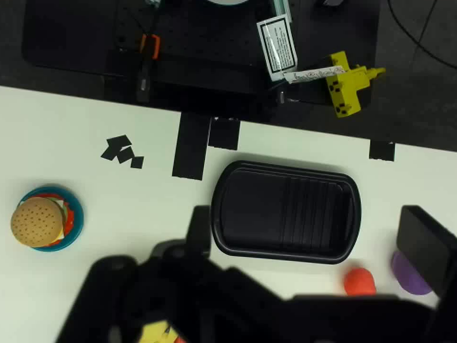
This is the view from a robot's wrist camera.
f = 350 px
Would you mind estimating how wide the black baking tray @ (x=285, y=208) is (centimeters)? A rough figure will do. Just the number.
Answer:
15
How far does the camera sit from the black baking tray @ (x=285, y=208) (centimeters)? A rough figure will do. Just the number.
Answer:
60
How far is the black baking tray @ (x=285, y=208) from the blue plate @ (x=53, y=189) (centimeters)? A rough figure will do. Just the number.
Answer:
37
